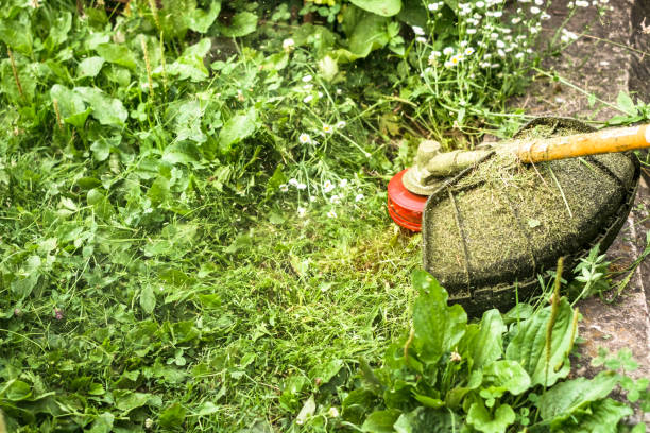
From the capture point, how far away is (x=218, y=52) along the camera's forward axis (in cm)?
336

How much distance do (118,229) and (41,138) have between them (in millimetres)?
778

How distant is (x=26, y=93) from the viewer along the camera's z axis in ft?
10.0

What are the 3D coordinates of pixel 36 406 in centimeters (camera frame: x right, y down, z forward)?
(-95, 63, 202)

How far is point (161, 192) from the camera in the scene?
8.76 feet

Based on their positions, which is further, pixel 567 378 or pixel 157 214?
pixel 157 214

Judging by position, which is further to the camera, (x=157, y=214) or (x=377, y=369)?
(x=157, y=214)

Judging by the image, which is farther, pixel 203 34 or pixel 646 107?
pixel 203 34

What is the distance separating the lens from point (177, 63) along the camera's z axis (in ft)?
10.2

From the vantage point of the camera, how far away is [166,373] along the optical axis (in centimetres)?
219

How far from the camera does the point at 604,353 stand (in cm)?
179

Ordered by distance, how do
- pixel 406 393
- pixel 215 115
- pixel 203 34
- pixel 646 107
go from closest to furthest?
pixel 406 393 < pixel 646 107 < pixel 215 115 < pixel 203 34

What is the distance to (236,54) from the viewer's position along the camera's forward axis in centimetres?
326

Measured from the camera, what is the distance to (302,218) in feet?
9.19

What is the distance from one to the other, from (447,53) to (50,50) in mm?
2066

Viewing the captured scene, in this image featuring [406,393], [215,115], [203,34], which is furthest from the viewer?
[203,34]

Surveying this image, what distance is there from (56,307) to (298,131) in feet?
4.46

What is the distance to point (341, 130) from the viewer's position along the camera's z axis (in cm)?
307

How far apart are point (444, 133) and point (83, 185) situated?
1756 mm

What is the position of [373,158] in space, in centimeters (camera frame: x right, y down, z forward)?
(24, -28, 299)

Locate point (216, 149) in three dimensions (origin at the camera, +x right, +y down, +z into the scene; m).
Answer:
(-0.50, -0.31, 2.79)

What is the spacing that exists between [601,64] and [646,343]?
1.63m

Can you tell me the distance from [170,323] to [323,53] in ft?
5.25
